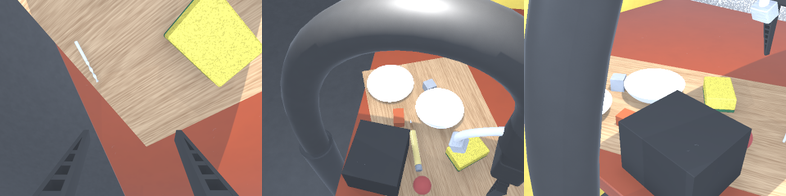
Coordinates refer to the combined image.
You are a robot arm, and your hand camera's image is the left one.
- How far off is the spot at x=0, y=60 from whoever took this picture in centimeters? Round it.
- 117 centimeters
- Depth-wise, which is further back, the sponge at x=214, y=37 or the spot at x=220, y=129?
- The spot at x=220, y=129
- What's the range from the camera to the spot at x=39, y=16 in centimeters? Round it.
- 19 centimeters
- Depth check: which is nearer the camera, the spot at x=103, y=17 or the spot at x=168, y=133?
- The spot at x=103, y=17
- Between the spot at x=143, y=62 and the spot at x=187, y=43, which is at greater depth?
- The spot at x=143, y=62
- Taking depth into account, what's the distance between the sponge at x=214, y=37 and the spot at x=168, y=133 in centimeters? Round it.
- 17 centimeters
